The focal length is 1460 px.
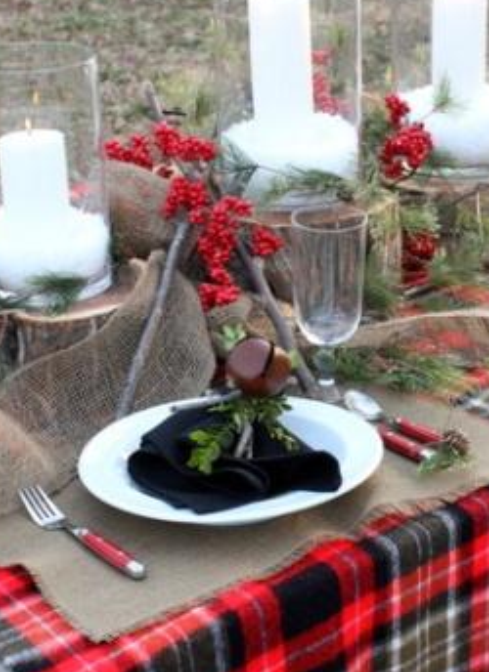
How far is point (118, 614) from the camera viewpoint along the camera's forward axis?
1257mm

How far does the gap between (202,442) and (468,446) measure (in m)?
0.28

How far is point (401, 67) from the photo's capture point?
221 centimetres

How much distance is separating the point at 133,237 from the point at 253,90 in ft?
0.84

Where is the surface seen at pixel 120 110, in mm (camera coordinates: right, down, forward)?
(-458, -832, 5487)

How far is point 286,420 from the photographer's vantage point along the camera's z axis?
1498 mm

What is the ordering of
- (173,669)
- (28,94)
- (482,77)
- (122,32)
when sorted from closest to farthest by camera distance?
(173,669)
(28,94)
(482,77)
(122,32)

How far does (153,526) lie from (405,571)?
0.25 metres

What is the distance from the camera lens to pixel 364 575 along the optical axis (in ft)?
4.45

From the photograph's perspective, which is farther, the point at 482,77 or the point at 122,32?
the point at 122,32

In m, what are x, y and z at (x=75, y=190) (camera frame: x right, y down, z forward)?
(-0.20, -0.17, 1.78)

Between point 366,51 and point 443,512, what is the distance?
4.86 meters

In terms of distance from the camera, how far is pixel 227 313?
173cm

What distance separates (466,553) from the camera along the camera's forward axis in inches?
56.7

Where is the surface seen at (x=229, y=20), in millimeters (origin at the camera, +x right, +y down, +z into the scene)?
(-19, -426, 2012)

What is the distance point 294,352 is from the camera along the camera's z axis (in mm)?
1596

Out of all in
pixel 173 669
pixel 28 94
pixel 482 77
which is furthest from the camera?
pixel 482 77

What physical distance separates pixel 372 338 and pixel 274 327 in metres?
0.11

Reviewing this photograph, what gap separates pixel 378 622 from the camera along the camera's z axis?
1402mm

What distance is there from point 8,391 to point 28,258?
0.17 m

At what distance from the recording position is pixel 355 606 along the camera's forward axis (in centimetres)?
136

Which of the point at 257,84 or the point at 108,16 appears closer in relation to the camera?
the point at 257,84

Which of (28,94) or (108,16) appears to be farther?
(108,16)
